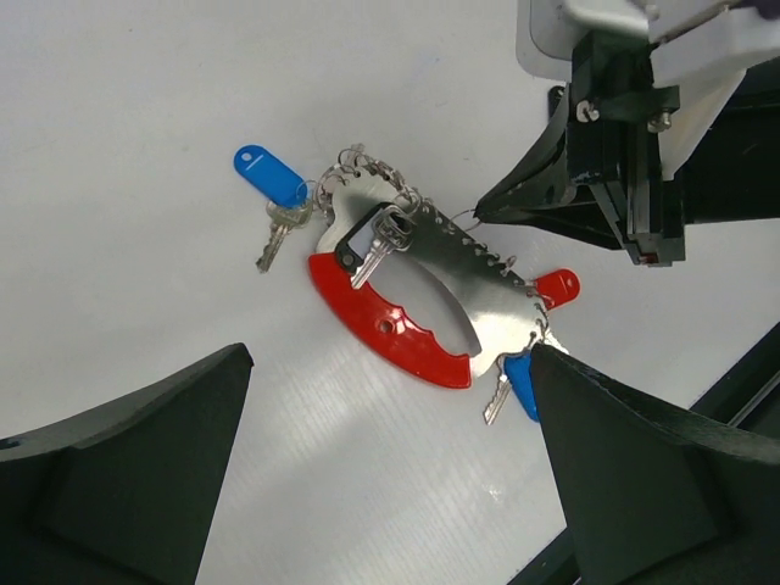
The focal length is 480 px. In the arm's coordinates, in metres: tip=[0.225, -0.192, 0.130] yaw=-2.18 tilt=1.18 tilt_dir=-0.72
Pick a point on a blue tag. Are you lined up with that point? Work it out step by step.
Blue tag: pixel (269, 176)
Where the gripper would land if lowered vertically: (319, 396)
Offset right in the picture ≈ -0.035 m
Offset up in the picture ≈ 0.125 m
Picture right, in the arm's axes = (cos(yaw), sin(yaw)) = (cos(-2.18), sin(-2.18)) = (-0.572, -0.820)
Picture up, in the arm's axes = (-sin(yaw), cos(yaw)) = (0.820, -0.572)
Move = offset right · picture right + offset up · picture up = -0.035 · (-0.572, -0.820) + 0.125 · (0.820, -0.572) = (0.123, -0.043) m
Goal = tip + move = (0.225, -0.192) + (0.123, -0.043) = (0.348, -0.235) m
Length of the move = √(0.123² + (-0.043)²) = 0.130 m
Lined up (within 0.02 m)? 0.130 ≥ 0.02, so no
